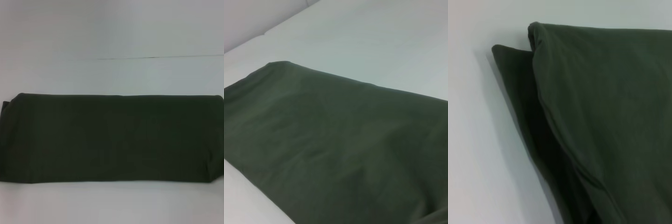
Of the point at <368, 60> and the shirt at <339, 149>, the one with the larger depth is the point at <368, 60>.
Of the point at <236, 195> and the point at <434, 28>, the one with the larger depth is the point at <434, 28>.
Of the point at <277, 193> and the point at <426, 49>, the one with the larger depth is the point at <426, 49>.
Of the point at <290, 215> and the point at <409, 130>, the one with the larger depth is the point at <409, 130>.
